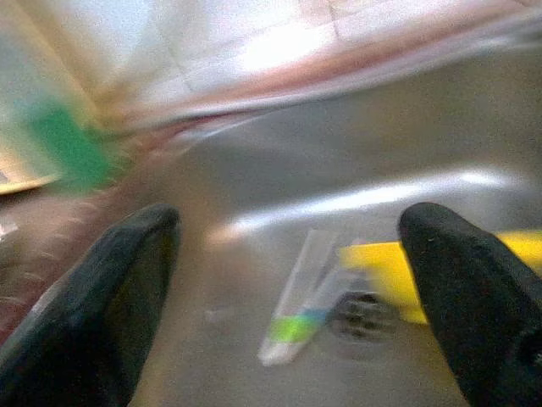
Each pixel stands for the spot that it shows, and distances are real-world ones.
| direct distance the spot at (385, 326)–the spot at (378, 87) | 20.9 cm |
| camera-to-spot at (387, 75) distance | 29.5 cm |
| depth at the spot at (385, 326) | 29.1 cm |
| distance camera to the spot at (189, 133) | 36.7 cm |
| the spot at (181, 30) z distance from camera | 38.9 cm |
